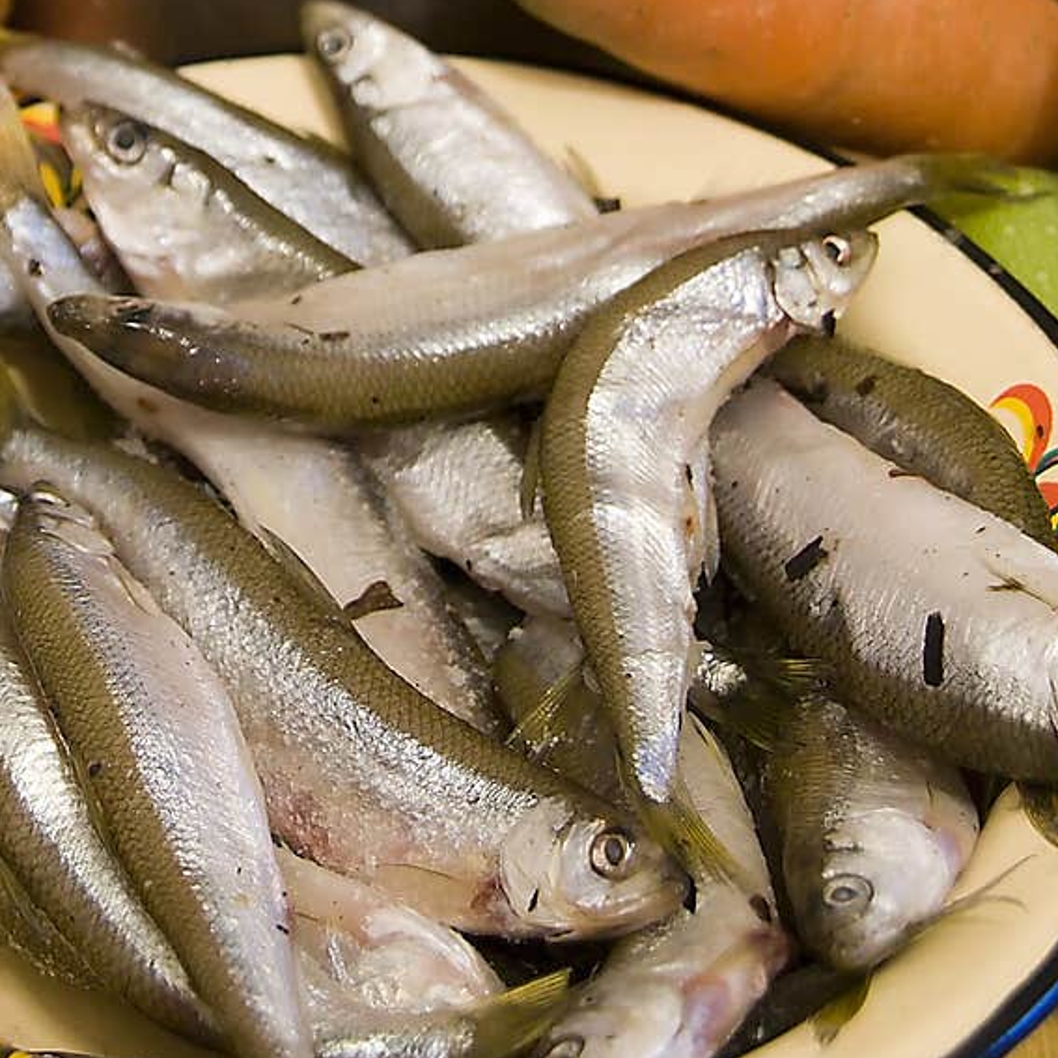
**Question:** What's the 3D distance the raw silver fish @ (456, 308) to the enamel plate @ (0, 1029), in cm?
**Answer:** about 14.4 cm

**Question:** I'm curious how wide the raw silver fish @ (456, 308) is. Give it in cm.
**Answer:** about 2.7 cm

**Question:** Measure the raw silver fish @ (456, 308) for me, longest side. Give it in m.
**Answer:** about 0.163 m

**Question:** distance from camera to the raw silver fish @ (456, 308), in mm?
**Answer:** about 510 mm

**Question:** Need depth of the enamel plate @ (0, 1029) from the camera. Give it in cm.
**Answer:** about 47.7 cm

